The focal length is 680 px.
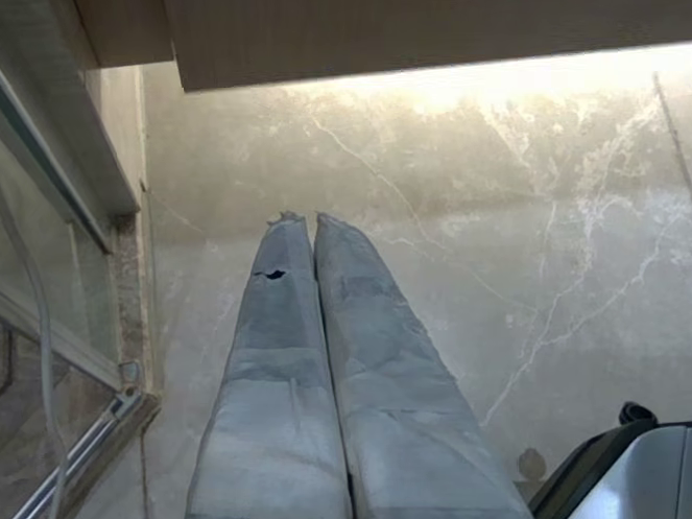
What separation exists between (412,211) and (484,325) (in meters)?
0.123

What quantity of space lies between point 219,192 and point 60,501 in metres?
0.298

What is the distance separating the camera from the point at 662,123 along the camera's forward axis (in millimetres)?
705

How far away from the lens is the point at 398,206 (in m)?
0.645

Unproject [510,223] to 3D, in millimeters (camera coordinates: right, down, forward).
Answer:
(148, -33, 651)

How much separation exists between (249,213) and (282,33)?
208 mm

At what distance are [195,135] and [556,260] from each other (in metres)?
0.353

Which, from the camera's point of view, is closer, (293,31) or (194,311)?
(293,31)

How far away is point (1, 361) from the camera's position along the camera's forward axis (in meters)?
0.518

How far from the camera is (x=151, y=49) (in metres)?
0.437

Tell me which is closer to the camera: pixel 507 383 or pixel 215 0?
pixel 215 0

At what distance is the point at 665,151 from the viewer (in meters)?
0.693

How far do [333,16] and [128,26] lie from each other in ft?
0.427

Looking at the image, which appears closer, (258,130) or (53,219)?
(53,219)

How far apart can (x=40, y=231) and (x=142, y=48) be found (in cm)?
14.4

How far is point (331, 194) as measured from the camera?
0.638 metres

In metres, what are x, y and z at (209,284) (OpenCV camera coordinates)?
(-0.123, 0.022, 0.588)

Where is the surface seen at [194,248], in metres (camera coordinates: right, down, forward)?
(-0.138, -0.011, 0.596)

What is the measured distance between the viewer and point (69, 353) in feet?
1.213

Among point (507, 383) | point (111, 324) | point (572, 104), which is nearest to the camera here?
point (111, 324)

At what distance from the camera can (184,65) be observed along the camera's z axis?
456 millimetres

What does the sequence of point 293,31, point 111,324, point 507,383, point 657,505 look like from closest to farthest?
point 657,505 → point 293,31 → point 111,324 → point 507,383

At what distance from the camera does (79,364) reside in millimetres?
391
